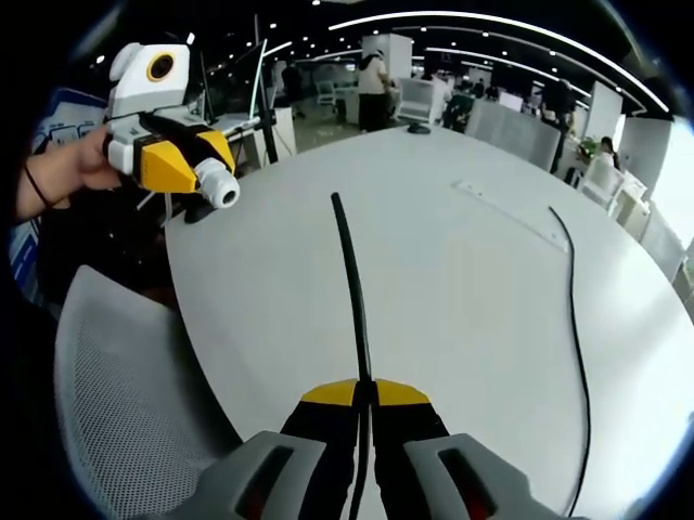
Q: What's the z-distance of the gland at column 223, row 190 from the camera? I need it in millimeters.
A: Approximately 98 millimeters
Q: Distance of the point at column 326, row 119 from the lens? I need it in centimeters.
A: Approximately 383.1 centimeters
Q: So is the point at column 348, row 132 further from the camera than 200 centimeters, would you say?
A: Yes
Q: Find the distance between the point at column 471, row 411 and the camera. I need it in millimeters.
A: Approximately 177 millimeters
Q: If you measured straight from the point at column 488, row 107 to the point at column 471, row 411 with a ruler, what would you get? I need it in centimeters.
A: Approximately 116.0 centimeters
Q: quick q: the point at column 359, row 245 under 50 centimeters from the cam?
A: Yes
